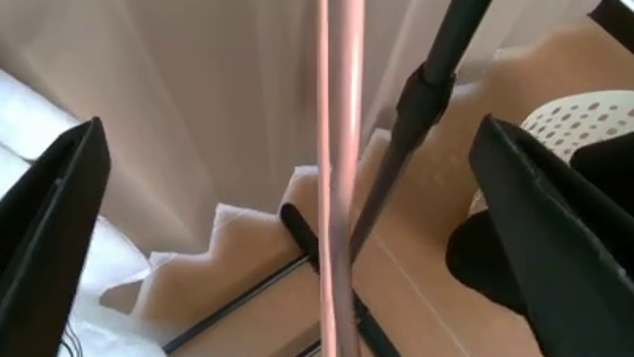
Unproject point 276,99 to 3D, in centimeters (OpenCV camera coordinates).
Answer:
(-6.0, -11.8, 76.1)

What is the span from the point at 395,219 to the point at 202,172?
0.480 meters

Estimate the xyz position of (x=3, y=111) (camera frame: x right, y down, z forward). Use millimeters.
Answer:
(-232, -49, 355)

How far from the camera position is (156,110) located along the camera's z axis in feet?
2.101

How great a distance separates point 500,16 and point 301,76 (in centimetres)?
45.1

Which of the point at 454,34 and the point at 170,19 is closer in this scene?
the point at 454,34

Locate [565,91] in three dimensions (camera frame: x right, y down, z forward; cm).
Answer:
(61.5, -21.9, 134.9)

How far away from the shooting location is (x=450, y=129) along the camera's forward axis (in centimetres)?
128.7

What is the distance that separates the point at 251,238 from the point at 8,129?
81.2 cm

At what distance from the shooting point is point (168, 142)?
707mm

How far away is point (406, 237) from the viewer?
1170 millimetres

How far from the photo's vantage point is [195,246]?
102.1cm

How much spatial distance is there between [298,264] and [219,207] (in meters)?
0.212

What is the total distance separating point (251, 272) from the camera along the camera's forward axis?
1126mm

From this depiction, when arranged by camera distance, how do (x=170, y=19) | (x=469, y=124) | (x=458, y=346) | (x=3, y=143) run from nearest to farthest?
(x=3, y=143) → (x=170, y=19) → (x=458, y=346) → (x=469, y=124)

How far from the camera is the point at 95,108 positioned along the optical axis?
47.3 centimetres

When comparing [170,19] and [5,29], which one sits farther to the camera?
[170,19]

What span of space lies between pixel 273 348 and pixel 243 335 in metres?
0.067

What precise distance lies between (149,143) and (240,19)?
0.209 m

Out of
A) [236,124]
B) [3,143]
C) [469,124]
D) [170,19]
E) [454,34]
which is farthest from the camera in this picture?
[469,124]

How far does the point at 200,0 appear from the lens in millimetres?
496

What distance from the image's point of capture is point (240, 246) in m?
1.149
